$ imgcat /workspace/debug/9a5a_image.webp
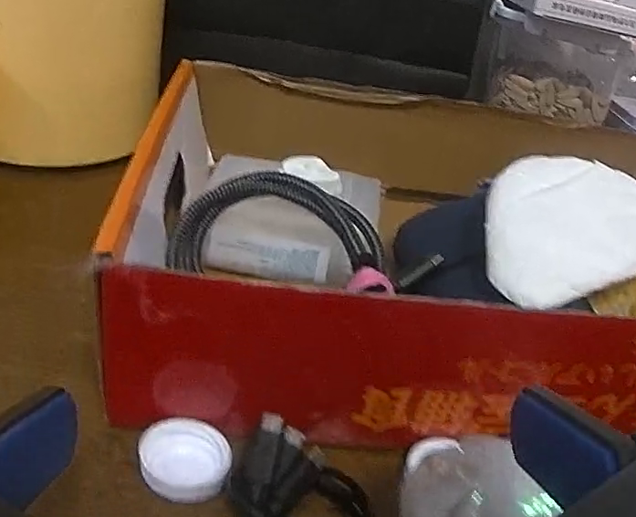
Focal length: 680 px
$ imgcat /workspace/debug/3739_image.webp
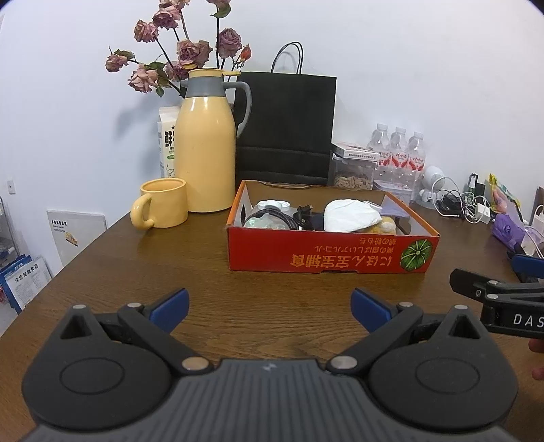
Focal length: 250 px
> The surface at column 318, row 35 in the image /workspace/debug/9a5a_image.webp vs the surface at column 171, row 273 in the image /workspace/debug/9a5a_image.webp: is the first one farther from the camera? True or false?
True.
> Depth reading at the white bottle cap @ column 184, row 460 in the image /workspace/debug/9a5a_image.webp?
21.0 centimeters.
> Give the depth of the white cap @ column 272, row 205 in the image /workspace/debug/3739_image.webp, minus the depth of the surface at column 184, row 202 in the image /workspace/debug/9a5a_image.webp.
11.3 centimeters.
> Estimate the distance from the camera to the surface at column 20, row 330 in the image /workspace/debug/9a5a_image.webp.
26.4 centimeters.
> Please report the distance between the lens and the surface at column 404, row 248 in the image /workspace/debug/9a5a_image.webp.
33.2 centimeters.
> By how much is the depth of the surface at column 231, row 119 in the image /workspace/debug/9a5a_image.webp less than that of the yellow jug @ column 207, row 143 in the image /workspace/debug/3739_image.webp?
7.8 centimeters.
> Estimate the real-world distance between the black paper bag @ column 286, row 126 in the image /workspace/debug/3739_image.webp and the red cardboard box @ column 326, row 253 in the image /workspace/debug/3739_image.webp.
38.4 centimeters.
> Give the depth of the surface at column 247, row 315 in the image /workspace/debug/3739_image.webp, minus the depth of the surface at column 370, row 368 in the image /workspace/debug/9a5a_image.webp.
6.3 centimeters.
